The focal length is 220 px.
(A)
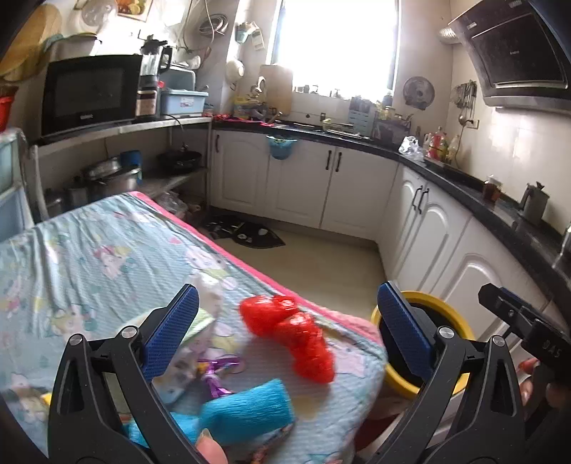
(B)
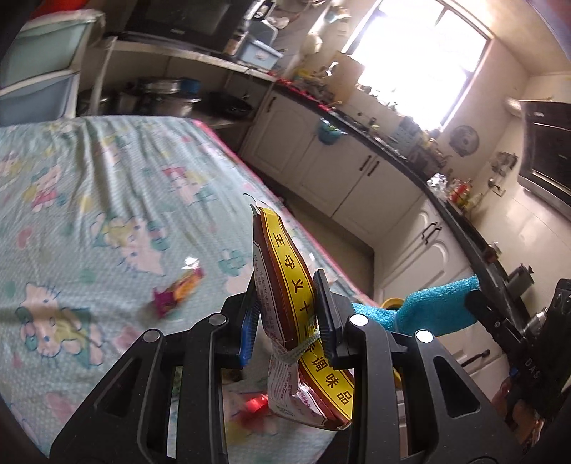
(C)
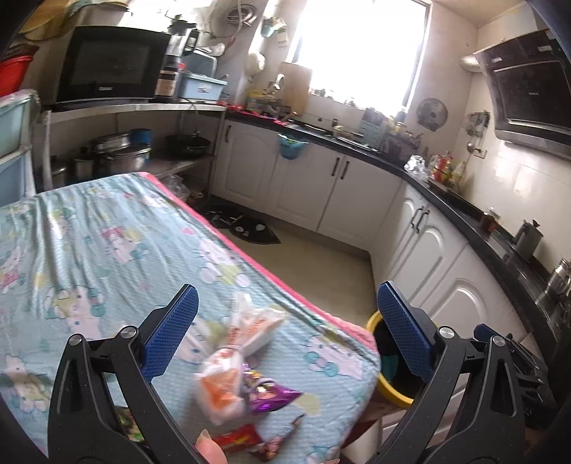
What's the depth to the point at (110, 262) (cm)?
Seen from the camera, the point at (110, 262) lies at a depth of 27 centimeters.
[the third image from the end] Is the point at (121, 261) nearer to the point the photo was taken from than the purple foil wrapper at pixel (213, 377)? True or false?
false
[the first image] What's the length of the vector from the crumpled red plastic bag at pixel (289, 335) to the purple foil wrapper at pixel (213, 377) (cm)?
As the crow flies, the crumpled red plastic bag at pixel (289, 335) to the purple foil wrapper at pixel (213, 377) is 10 centimeters.
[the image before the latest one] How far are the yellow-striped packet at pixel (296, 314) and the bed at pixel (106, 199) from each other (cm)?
The 3D distance between the yellow-striped packet at pixel (296, 314) and the bed at pixel (106, 199) comes to 33 centimeters.
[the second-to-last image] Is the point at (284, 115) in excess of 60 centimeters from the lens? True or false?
true
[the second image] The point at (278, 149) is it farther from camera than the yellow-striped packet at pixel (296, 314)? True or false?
true
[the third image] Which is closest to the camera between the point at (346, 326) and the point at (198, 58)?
Looking at the point at (346, 326) and the point at (198, 58), the camera sits closer to the point at (346, 326).
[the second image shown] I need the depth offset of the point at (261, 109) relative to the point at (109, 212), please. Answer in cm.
The point at (261, 109) is farther from the camera than the point at (109, 212) by 113 centimeters.
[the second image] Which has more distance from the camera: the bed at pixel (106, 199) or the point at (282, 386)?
As for the point at (282, 386) and the bed at pixel (106, 199), the farther away is the bed at pixel (106, 199).
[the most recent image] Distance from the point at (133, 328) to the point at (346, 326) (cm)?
In the real scene, the point at (346, 326) and the point at (133, 328) are separated by 34 centimeters, point to point.
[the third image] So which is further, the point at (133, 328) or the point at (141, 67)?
Between the point at (133, 328) and the point at (141, 67), the object deeper in the scene is the point at (141, 67).
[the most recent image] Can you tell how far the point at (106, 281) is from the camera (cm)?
The point at (106, 281) sits 24 centimeters from the camera.
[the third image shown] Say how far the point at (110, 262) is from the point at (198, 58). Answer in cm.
The point at (198, 58) lies at a distance from the point at (110, 262) of about 141 centimeters.
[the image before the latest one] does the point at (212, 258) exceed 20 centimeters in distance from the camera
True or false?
true
